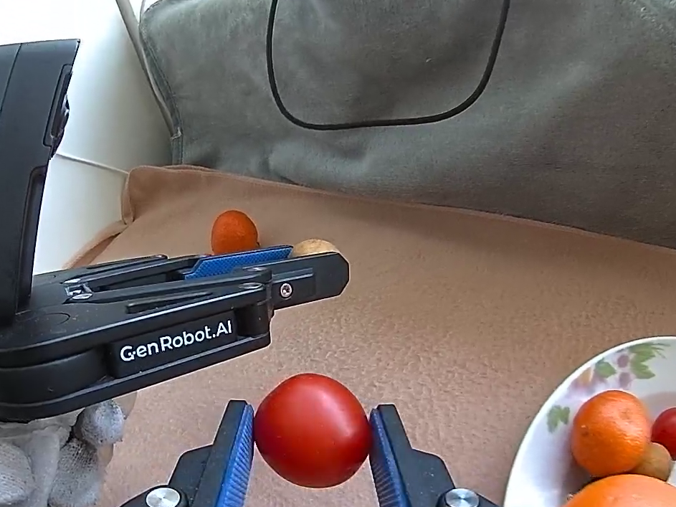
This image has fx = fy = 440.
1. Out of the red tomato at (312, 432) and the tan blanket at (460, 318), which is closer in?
Closer: the red tomato
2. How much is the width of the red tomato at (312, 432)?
Probably around 3.2 cm.
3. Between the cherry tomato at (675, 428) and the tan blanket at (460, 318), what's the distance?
It comes to 14.2 cm.
